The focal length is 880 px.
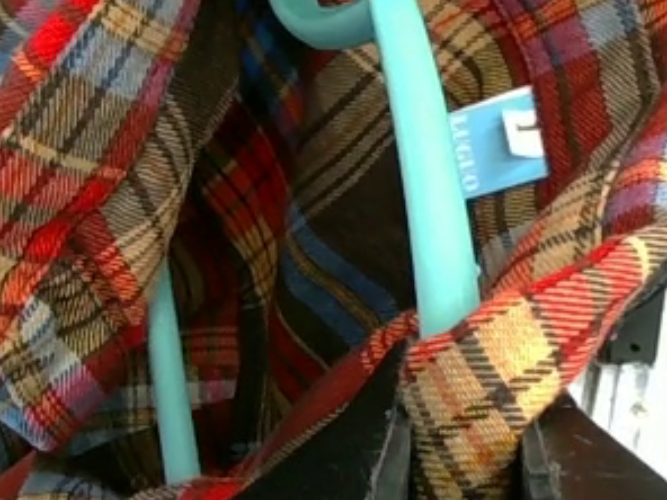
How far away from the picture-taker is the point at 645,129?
0.139m

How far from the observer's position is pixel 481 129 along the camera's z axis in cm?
17.2

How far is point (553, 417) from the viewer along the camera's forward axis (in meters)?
0.102

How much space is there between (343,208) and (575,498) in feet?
0.408

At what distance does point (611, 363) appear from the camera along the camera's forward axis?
50.6cm

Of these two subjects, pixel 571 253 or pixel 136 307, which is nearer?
pixel 571 253

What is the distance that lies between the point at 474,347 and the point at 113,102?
85 millimetres

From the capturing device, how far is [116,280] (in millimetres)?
179

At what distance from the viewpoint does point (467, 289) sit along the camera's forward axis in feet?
0.385

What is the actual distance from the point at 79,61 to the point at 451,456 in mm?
93

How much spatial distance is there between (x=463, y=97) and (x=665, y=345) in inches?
15.54

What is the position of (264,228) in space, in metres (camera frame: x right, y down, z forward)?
(-0.016, -0.005, 0.217)

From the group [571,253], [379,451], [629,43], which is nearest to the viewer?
[379,451]

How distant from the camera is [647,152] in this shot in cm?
13.2

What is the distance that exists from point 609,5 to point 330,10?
0.173 feet

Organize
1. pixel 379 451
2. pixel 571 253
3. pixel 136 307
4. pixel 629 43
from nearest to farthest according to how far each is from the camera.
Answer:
1. pixel 379 451
2. pixel 571 253
3. pixel 629 43
4. pixel 136 307

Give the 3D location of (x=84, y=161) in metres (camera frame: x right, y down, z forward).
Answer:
(-0.043, -0.016, 0.163)

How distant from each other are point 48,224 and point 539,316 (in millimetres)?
97

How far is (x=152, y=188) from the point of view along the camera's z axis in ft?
0.573

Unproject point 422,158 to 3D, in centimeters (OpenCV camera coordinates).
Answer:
(1.3, -1.3, 12.4)

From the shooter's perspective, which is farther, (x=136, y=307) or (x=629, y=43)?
(x=136, y=307)

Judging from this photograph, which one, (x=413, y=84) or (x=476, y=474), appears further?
(x=413, y=84)

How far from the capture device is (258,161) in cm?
21.2
